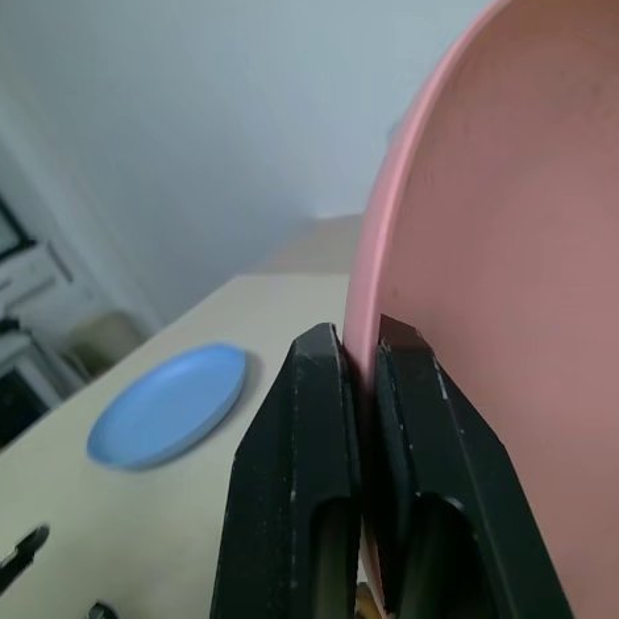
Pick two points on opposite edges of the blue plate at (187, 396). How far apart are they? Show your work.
Real size ~ 18.9 cm
Edge pixels: (94, 459), (246, 358)
Apparent size = sqrt((246 - 94)**2 + (459 - 358)**2) = 182 px
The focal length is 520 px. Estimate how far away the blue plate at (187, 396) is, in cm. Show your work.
Depth = focal length * real size / apparent size = 520 * 18.9 / 182 = 54.0 cm
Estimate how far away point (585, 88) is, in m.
0.14
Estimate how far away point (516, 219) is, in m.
0.13
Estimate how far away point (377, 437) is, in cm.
7.2
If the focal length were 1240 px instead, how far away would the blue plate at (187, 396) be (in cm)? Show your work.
Depth = focal length * real size / apparent size = 1240 * 18.9 / 182 = 128.8 cm
